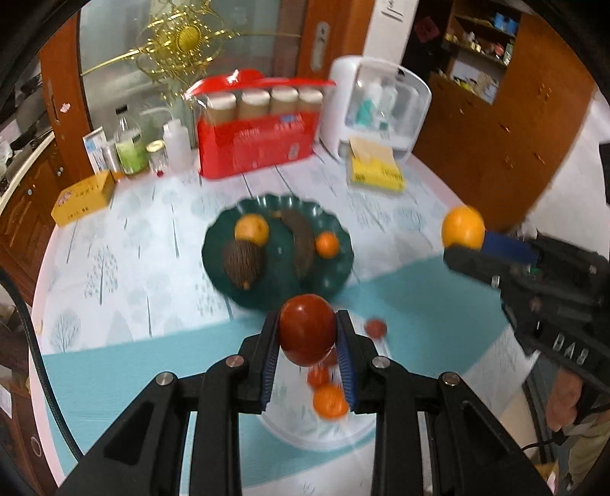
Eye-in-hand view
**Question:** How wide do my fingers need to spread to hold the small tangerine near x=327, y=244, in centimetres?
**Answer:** 4.0 cm.

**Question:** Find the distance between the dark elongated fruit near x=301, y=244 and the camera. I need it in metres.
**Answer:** 0.360 m.

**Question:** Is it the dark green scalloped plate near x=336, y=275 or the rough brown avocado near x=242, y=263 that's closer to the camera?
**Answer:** The rough brown avocado.

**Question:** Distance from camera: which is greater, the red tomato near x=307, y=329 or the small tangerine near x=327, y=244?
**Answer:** The small tangerine.

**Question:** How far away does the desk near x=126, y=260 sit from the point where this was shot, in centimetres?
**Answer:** 33.3 cm.

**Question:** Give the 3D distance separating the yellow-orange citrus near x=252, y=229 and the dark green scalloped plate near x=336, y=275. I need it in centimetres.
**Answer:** 14.6 cm.

